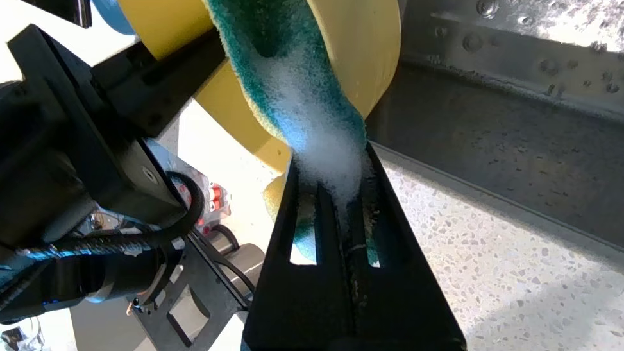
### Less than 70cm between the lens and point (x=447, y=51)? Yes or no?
Yes

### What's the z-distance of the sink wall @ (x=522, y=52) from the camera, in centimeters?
37.5

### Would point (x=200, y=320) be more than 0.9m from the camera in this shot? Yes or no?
No

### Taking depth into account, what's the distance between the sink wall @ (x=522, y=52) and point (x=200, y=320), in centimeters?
45.3

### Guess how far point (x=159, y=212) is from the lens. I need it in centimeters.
17.3

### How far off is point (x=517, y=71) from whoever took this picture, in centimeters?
38.2

